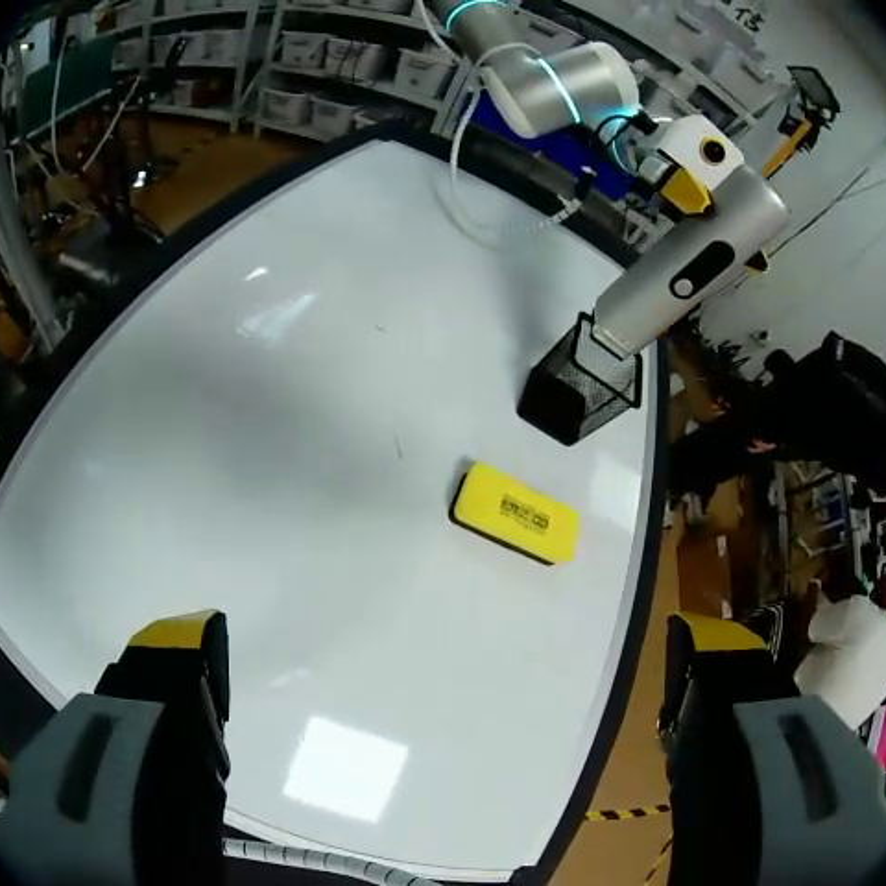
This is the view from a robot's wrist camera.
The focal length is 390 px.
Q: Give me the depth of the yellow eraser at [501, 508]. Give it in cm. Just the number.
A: 30.1
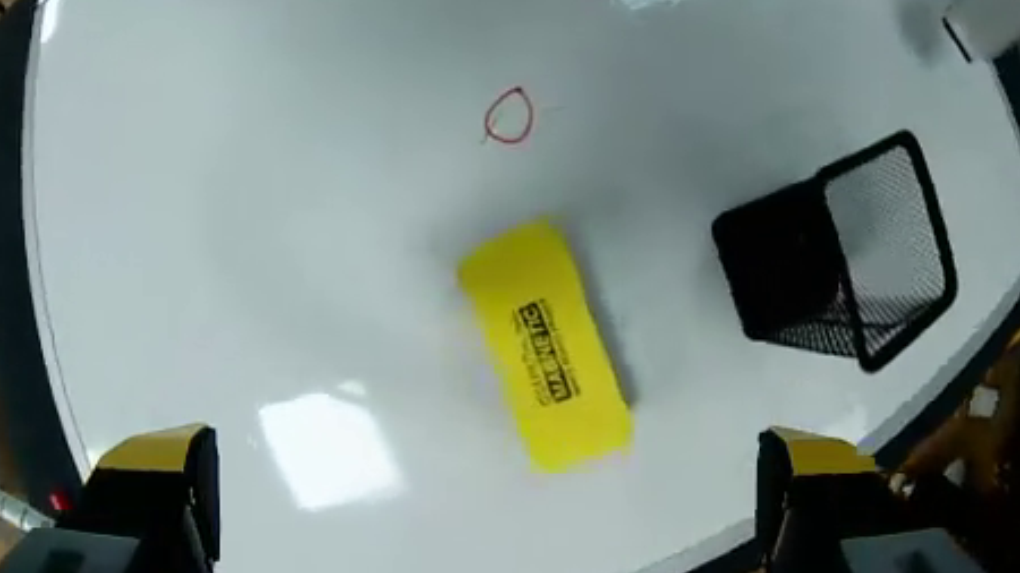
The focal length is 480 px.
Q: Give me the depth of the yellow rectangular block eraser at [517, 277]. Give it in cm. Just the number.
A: 20.6
